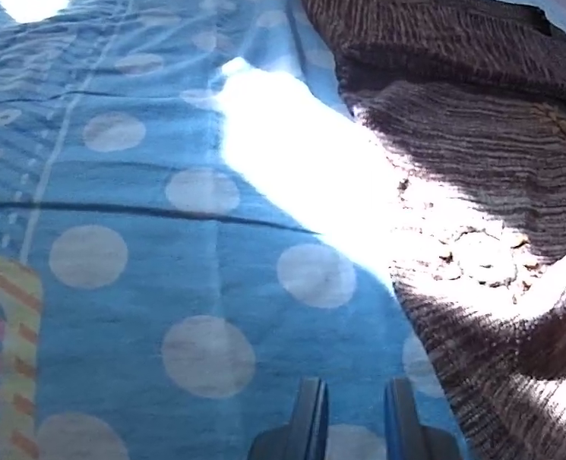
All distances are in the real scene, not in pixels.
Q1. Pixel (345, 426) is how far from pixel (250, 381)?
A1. Approx. 4 cm

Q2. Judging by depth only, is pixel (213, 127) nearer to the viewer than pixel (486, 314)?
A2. No

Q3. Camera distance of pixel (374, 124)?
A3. Approx. 24 cm

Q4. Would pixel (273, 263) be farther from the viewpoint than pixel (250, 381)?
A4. Yes

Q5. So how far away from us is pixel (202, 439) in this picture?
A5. Approx. 13 cm

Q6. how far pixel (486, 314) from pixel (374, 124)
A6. Approx. 12 cm

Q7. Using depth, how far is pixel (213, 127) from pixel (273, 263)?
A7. Approx. 8 cm

